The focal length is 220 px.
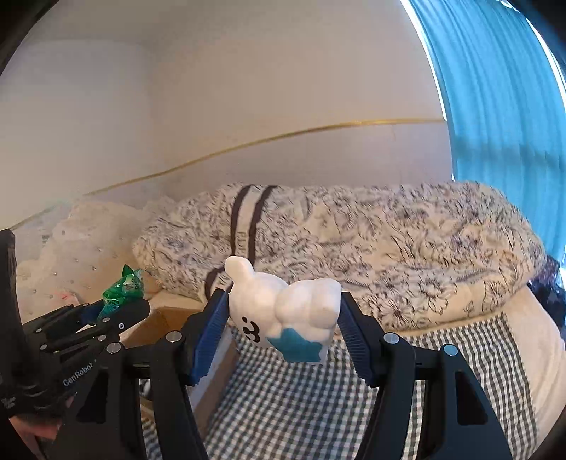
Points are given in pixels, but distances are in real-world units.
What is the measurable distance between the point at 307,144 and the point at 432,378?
1.217 m

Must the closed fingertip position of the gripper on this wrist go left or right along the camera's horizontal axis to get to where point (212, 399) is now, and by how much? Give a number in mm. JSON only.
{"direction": "left", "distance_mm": 127}

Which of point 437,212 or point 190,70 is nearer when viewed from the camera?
point 437,212

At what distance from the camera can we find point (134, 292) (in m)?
0.157

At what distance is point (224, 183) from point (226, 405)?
1.290 metres

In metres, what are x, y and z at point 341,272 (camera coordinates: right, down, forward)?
(0.165, 0.097, 0.597)

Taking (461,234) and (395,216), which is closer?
(461,234)

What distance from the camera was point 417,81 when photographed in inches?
30.34

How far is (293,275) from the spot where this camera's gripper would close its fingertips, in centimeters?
53.9

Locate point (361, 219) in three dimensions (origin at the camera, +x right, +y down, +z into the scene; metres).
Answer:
(0.263, -0.063, 0.697)

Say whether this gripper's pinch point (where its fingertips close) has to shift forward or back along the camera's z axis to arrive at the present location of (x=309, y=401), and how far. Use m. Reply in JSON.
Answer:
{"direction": "forward", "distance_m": 0.210}

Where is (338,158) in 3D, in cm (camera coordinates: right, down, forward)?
(30.0, -42.3, 109.0)

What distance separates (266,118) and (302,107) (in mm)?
229

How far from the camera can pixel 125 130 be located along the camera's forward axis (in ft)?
3.886

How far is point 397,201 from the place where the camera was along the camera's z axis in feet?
2.167

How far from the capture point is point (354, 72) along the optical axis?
0.883m

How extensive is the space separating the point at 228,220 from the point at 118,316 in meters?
0.756

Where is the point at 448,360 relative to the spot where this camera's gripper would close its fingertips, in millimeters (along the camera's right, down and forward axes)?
(57, 6, -78)

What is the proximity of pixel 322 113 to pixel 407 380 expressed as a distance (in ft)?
4.060

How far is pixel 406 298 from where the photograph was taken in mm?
439

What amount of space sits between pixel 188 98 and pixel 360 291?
65.89 inches

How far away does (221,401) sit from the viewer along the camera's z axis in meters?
0.353

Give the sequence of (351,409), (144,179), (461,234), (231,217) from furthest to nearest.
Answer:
(144,179) > (231,217) > (461,234) > (351,409)

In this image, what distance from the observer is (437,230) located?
0.537 metres

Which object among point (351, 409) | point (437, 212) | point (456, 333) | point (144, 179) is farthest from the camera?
point (144, 179)

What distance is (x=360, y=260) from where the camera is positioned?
610mm

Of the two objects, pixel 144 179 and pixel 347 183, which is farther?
pixel 144 179
